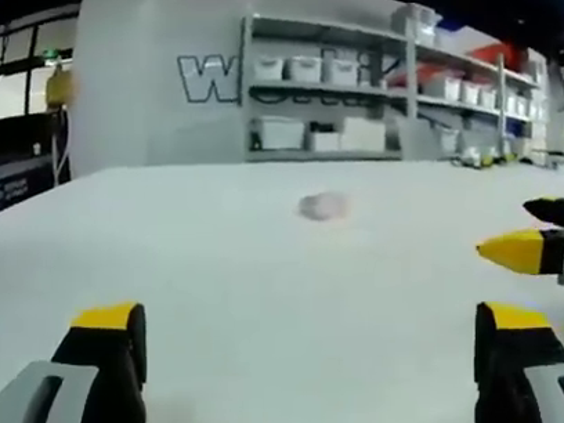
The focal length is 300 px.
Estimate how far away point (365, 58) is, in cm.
317.2
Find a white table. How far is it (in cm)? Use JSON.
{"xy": [275, 289], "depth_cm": 23.4}
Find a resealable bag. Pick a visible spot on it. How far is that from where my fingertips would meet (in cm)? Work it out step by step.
Where the fingertips would meet: at (303, 294), depth ≈ 12.4 cm
Resealable bag: at (325, 206), depth ≈ 44.6 cm
Forward = object depth - fingertip depth = 44.6 - 12.4 = 32.2 cm
Right of the fingertips ≈ 2.7 cm
Down from the fingertips ≈ -1.1 cm
Straight-line distance = √(forward² + right² + down²) = √(32.2² + 2.7² + (-1.1)²) = 32.3 cm
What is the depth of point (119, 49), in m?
2.103
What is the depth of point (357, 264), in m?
0.283
